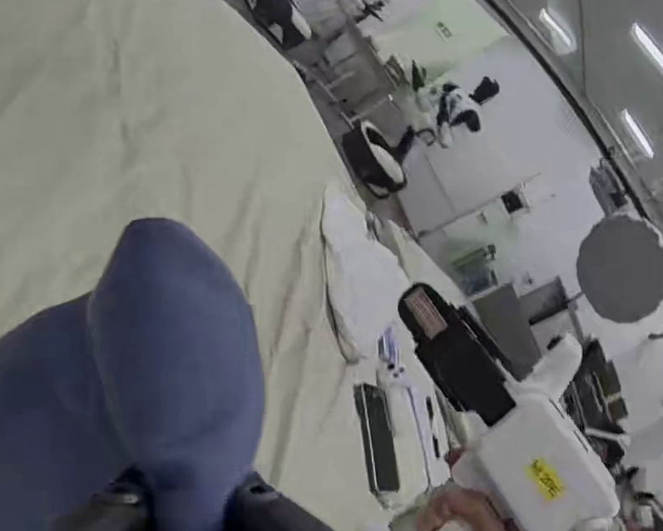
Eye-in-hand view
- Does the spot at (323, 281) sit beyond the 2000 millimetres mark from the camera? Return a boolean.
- False
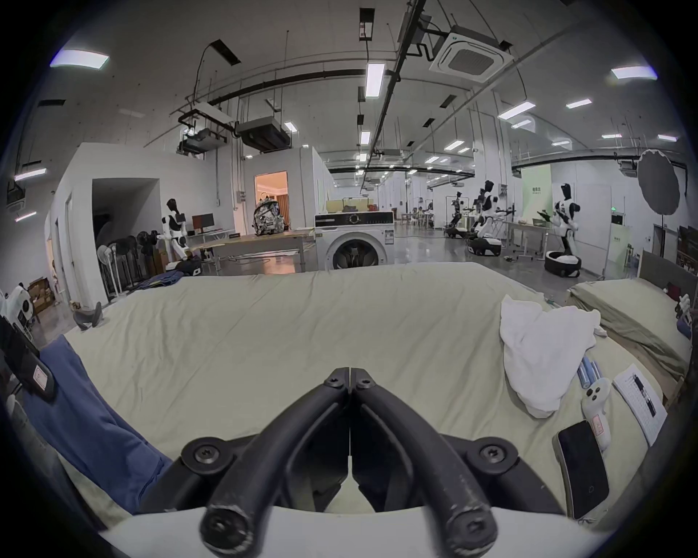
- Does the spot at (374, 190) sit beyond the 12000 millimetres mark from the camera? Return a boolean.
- False
